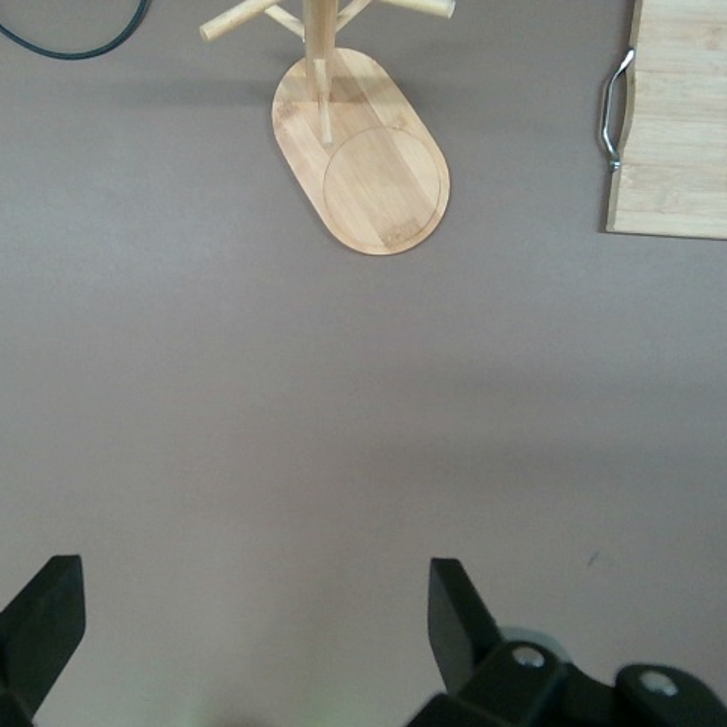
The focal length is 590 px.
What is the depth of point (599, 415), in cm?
63.4
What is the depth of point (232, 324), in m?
0.631
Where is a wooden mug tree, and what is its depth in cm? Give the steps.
Position in the image: (361, 144)
Endpoints: (281, 152), (391, 81)
Size in the image = √((391 - 281)² + (152 - 81)²) = 131 px
True size ≈ 12.9 cm
Distance = focal length × true size / size in the image = 590 × 12.9 / 131 = 58.1 cm
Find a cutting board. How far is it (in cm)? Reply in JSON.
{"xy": [697, 138], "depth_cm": 57.9}
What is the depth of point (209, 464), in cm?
65.2
